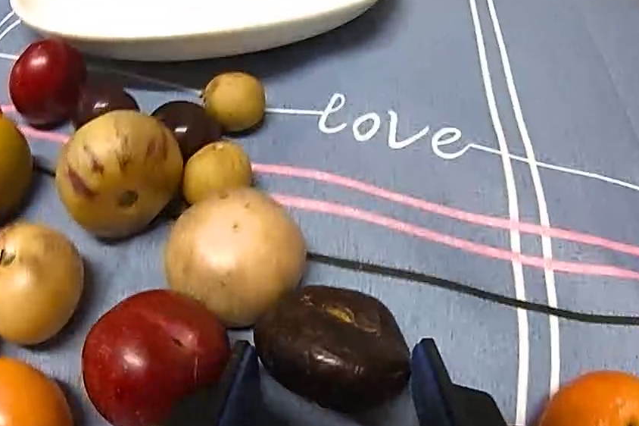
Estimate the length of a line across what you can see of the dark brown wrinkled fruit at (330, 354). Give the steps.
Physical size: about 3.2 cm
Edges: (308, 400), (362, 292)
Size in pixels = sqrt((362 - 308)^2 + (400 - 292)^2) = 121 px
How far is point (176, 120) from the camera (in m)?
0.17
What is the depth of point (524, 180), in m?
0.19
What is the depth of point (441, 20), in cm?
26.1
